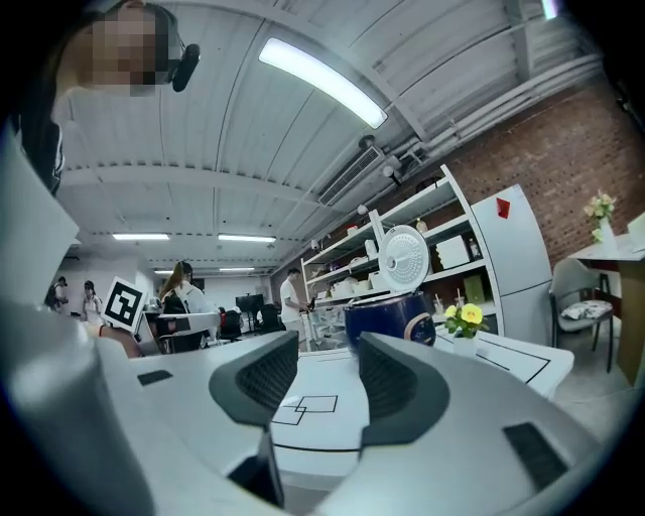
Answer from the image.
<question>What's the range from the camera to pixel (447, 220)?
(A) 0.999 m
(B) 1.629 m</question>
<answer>B</answer>
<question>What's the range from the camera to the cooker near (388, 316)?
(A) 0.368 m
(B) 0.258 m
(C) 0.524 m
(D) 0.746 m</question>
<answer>A</answer>
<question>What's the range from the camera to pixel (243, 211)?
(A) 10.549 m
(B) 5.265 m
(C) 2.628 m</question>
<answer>C</answer>
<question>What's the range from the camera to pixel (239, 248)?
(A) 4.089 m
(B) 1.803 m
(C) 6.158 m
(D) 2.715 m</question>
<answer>A</answer>
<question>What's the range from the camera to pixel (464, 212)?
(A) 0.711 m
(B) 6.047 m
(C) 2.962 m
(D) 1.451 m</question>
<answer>D</answer>
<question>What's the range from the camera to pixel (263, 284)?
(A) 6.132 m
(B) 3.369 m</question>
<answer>A</answer>
